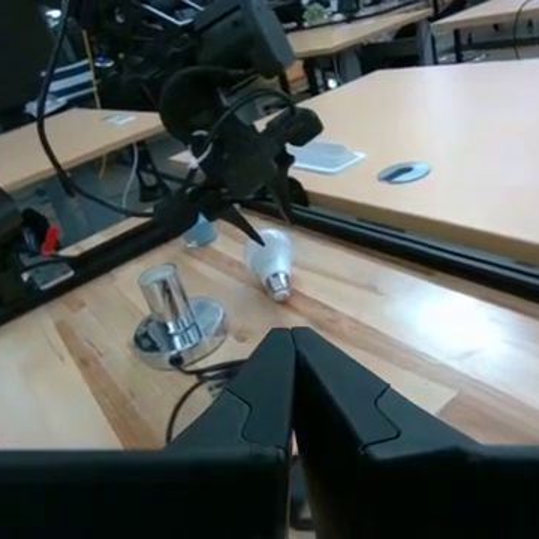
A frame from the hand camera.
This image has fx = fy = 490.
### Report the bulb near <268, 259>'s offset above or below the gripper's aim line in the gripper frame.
down: 0.125 m

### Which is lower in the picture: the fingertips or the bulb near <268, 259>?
the fingertips

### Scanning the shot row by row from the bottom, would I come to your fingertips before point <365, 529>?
no

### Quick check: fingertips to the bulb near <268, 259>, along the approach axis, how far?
0.403 m

